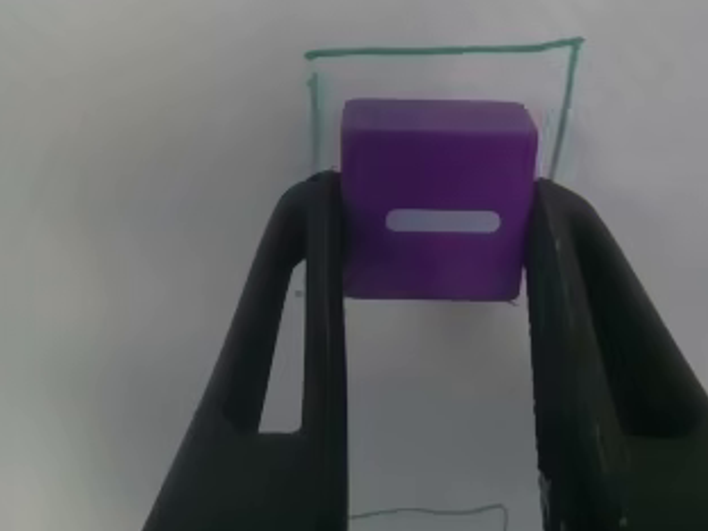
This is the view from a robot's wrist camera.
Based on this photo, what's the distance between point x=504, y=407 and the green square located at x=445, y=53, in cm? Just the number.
8.0
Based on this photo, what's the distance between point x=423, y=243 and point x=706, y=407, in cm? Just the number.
4.9
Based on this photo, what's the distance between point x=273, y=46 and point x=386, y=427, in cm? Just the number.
8.7
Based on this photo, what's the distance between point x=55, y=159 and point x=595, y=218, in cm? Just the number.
9.4
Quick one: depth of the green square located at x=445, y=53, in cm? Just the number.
12.3
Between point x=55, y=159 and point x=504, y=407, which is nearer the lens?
point x=55, y=159
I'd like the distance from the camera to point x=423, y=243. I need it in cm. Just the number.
11.6
